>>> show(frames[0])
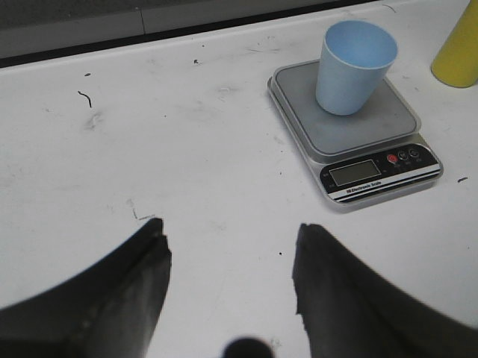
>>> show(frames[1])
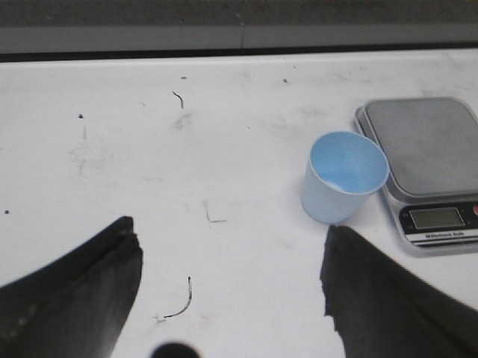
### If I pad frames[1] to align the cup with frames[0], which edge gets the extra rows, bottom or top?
bottom

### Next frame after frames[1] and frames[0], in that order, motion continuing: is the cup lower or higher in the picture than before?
higher

